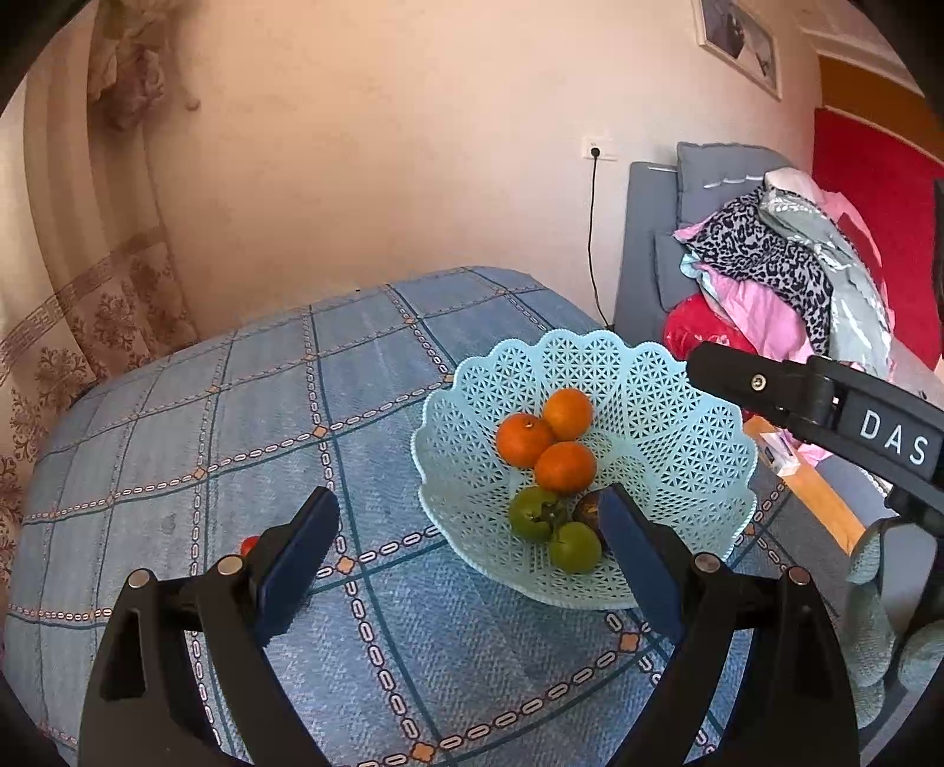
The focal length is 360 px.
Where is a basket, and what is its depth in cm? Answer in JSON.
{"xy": [677, 446], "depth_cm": 23.0}
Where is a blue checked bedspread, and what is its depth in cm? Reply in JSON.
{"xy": [407, 659], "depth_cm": 15.7}
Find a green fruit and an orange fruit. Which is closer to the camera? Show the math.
Green fruit: pixel (575, 550), depth ≈ 17.0 cm
Orange fruit: pixel (523, 435), depth ≈ 23.5 cm
Compare the depths: 17.0 < 23.5
Closer to the camera: green fruit
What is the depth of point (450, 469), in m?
0.224
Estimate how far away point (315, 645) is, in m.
0.159
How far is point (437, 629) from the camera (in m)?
0.171
